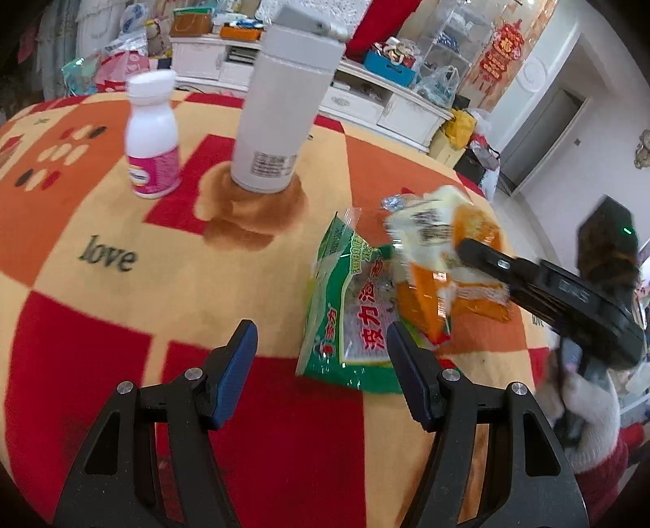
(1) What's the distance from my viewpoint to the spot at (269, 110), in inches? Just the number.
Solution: 6.4
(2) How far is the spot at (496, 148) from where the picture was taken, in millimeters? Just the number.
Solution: 1700
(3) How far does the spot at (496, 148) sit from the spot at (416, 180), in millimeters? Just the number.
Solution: 2195
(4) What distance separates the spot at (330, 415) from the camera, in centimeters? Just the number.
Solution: 13.5
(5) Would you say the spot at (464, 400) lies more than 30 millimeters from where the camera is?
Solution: Yep.
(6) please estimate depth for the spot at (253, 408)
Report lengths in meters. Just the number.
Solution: 0.124
